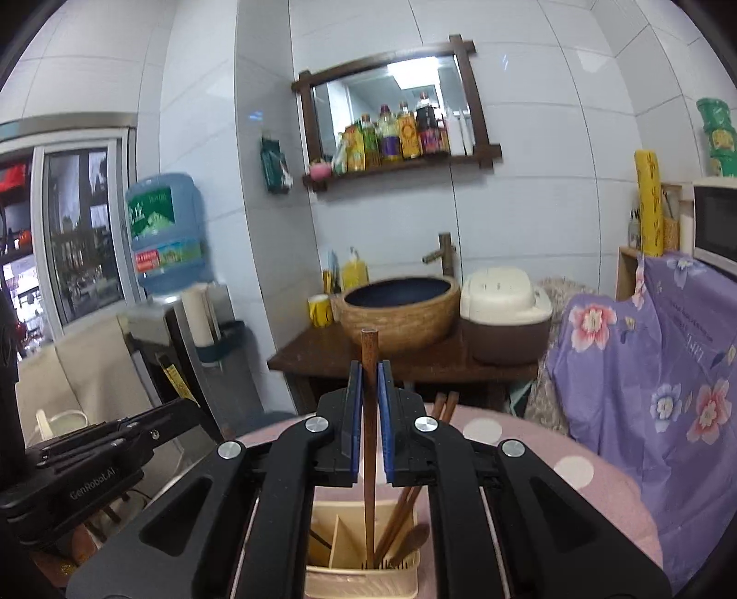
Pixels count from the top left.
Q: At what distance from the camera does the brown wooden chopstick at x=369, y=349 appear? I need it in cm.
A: About 11.9 cm from the camera.
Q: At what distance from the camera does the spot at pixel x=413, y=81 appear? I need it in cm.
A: About 86.7 cm from the camera.
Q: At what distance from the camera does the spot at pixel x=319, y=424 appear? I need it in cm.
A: About 7.6 cm from the camera.
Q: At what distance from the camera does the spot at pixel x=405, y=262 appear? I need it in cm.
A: About 110.4 cm from the camera.
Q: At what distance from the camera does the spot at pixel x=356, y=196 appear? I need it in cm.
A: About 108.3 cm from the camera.
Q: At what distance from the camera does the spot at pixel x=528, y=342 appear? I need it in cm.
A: About 56.5 cm from the camera.
